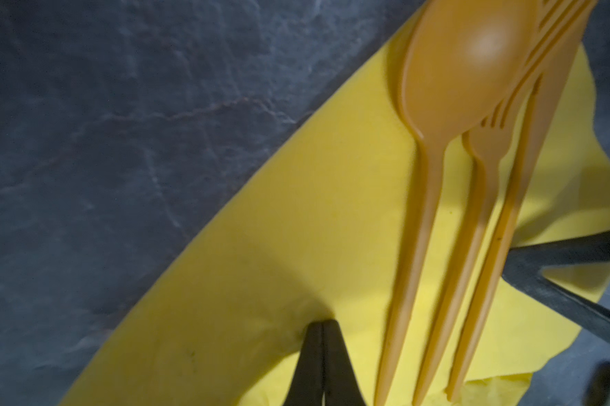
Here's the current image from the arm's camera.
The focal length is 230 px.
<question>Report fingertip-to-paper napkin seen at (287,233) range.</question>
<answer>0.046 metres</answer>
<question>On the wrist camera, does the arm need to shift up or down to be pointed dead at the spoon seen at (463,71)?</question>
<answer>Up</answer>
<question>Give the along-axis distance from the fingertip plane to the spoon seen at (463,71).</question>
<answer>0.020 metres</answer>
<question>How far does the spoon seen at (463,71) sit to either side of the jaws?</question>
<answer>Right 0.046 metres</answer>
